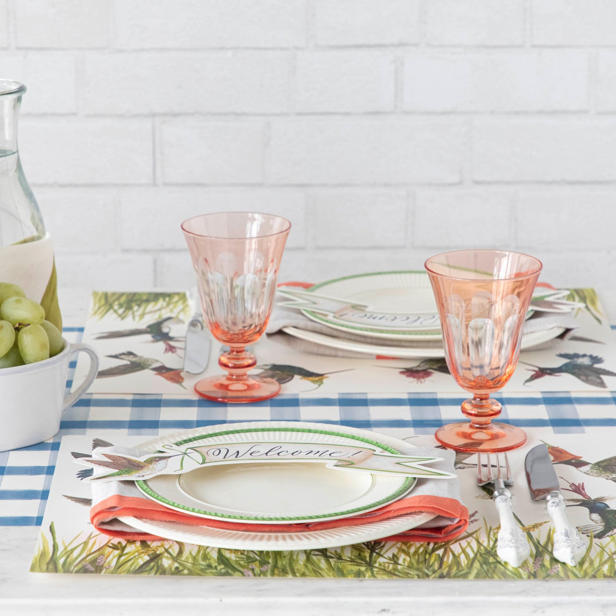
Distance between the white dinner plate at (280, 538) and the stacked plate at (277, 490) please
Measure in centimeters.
9 centimeters
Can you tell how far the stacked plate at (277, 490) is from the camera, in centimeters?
104 centimeters
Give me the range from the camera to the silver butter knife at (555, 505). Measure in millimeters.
1004 millimeters
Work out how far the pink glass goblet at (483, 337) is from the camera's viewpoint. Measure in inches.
45 inches
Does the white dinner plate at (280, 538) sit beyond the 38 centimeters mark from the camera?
Yes
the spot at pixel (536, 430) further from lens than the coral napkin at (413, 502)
Yes
